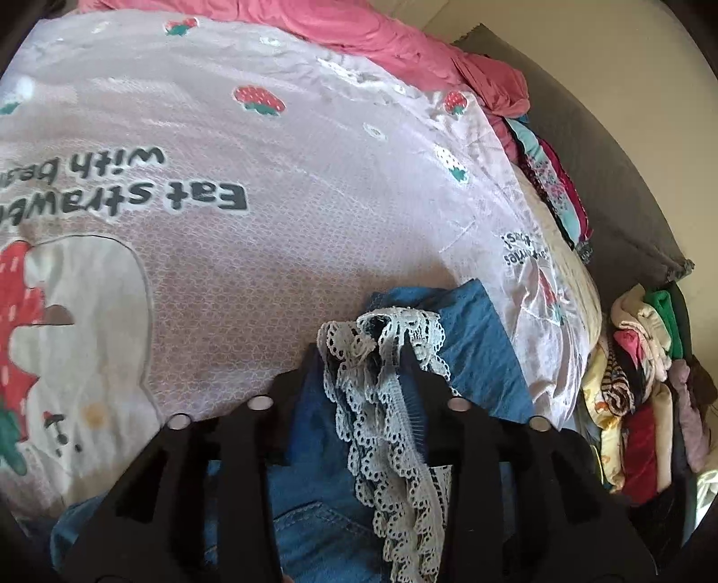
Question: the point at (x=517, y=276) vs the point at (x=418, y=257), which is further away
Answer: the point at (x=517, y=276)

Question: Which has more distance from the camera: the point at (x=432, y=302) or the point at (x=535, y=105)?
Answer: the point at (x=535, y=105)

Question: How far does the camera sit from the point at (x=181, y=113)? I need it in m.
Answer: about 0.154 meters

